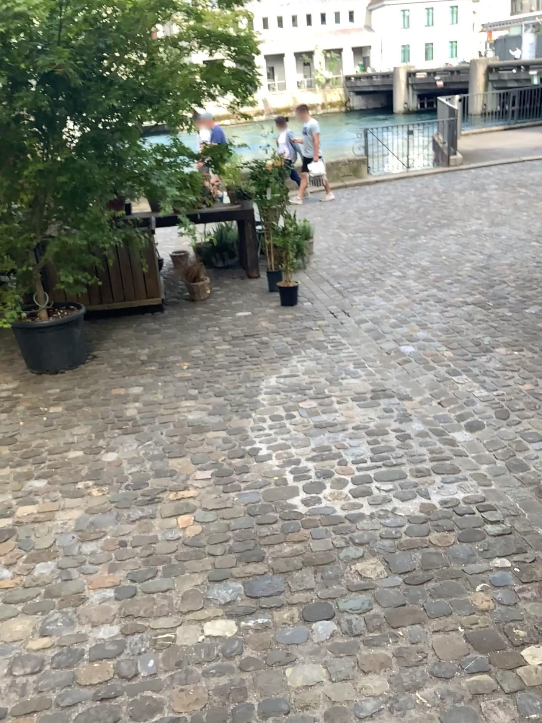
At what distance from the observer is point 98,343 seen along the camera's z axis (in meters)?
4.99

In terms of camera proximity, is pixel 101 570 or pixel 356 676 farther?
pixel 101 570

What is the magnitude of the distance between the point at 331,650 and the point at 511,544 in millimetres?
870

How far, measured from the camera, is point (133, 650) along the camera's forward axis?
6.43 feet

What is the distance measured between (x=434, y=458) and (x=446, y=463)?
0.07m

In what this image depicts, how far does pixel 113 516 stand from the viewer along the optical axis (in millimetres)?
2691

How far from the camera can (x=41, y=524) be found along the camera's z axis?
266 centimetres

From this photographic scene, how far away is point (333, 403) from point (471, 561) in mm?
1499

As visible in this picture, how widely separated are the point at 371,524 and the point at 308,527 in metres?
0.26

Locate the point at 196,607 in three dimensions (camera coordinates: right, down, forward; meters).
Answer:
(-0.26, 0.85, 2.12)

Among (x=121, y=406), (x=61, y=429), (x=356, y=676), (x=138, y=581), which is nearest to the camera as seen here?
(x=356, y=676)

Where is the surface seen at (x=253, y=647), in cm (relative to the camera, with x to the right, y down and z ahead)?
(-5, 90, 194)

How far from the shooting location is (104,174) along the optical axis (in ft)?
12.9

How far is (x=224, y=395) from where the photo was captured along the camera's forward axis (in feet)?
12.7

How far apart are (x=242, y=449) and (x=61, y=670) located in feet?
4.81

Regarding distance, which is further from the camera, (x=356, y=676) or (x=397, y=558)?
(x=397, y=558)

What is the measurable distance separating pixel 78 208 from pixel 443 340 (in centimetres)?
272

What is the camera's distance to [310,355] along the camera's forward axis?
443 centimetres

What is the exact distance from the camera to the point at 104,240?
4119 millimetres

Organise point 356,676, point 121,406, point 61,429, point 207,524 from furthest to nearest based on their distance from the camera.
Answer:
1. point 121,406
2. point 61,429
3. point 207,524
4. point 356,676

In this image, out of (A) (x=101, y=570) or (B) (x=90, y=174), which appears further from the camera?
(B) (x=90, y=174)

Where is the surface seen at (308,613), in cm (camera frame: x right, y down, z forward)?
(12, 84, 207)

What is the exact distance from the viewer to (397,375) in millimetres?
3964
